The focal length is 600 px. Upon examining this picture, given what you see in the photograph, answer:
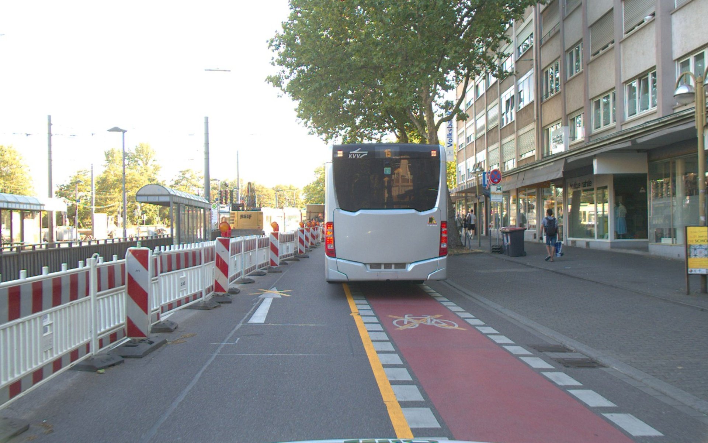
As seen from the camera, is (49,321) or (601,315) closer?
(49,321)

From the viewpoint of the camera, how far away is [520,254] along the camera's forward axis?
74.9 feet

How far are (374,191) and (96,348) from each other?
20.8 ft

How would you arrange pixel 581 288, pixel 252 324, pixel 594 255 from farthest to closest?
pixel 594 255
pixel 581 288
pixel 252 324

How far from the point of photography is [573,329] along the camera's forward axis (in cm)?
869

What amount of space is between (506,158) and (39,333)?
116ft

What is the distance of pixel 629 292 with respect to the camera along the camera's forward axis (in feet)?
39.7

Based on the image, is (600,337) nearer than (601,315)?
Yes

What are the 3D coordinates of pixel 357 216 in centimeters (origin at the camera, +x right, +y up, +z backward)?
(-4, 2, -1157)

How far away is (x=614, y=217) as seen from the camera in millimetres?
25622

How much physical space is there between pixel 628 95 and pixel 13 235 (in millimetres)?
32637

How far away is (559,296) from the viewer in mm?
12071

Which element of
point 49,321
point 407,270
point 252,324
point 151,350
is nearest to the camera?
point 49,321

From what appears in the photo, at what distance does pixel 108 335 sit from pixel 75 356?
765 mm

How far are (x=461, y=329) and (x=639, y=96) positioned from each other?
1516 centimetres

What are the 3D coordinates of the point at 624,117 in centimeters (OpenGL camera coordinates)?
(946, 343, -2129)

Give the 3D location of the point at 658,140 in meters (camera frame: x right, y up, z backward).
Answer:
(8.95, 2.22, -17.87)

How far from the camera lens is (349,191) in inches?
456

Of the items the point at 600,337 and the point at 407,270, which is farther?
the point at 407,270

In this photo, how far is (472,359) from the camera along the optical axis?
271 inches

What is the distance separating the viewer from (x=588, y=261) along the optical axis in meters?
18.8

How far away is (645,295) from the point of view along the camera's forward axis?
38.2 feet

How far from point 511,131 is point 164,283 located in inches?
1221
